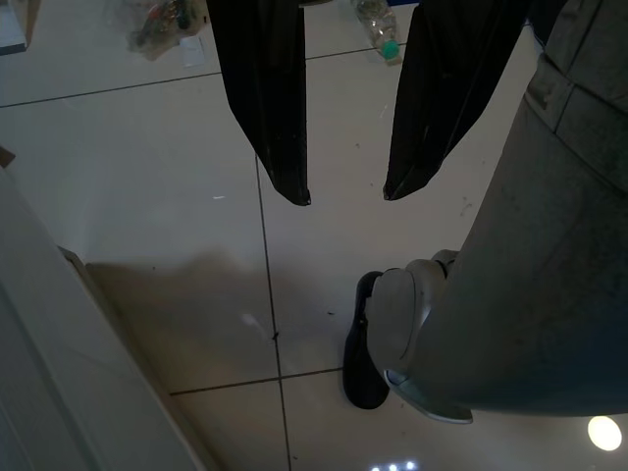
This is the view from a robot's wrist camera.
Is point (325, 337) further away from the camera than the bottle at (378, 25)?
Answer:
No.
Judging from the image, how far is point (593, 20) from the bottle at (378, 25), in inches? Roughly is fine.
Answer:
28 in.
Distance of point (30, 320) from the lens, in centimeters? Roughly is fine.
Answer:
19 cm.
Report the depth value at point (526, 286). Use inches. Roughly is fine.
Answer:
4 in.
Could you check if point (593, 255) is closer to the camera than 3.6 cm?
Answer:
No.
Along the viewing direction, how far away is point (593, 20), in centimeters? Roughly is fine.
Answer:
8 cm.
